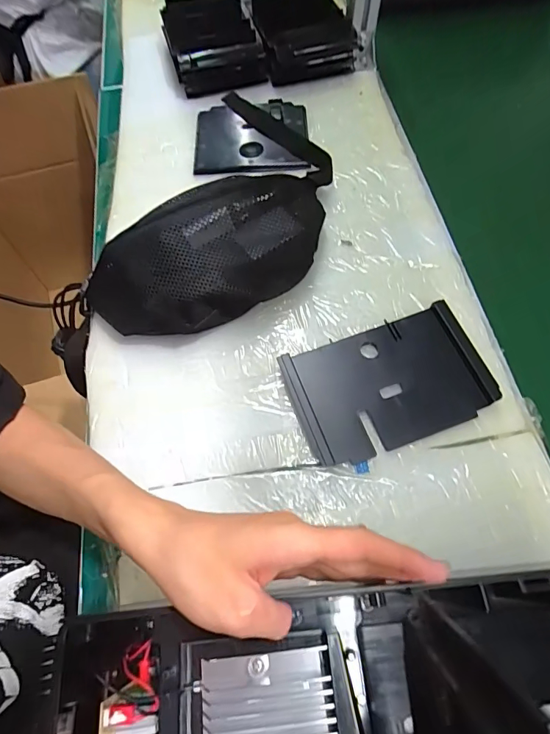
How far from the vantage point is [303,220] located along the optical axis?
0.451 meters

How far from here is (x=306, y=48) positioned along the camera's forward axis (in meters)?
0.608

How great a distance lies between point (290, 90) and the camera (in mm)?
628

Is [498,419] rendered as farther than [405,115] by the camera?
No

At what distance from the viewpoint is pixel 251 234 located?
0.433 m

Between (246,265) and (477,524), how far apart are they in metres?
0.318

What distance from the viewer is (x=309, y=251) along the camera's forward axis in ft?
1.491

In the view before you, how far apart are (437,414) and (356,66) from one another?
56.2 cm

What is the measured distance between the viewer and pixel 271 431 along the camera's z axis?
0.407 metres

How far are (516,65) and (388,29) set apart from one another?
32.5 centimetres

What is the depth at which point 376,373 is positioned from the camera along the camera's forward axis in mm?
422

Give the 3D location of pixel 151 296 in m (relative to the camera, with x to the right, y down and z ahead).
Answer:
(-0.123, -0.070, 0.417)

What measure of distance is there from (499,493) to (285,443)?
0.194 meters

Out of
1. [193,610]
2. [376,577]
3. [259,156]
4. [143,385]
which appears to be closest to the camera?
[193,610]

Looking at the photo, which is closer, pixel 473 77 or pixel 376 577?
pixel 376 577

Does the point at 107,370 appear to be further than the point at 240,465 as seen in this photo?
Yes

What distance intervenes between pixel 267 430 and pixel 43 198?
1.246m

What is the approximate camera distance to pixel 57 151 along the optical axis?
1083mm

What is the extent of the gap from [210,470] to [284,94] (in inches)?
22.00

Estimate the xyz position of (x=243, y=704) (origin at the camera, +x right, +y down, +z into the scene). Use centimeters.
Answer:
(-1.7, 18.8, 23.4)

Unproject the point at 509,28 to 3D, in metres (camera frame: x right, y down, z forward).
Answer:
(0.420, -0.606, 0.750)

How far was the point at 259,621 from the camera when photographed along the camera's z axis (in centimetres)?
20.9

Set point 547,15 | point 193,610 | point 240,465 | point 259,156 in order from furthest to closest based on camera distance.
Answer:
point 547,15, point 259,156, point 240,465, point 193,610
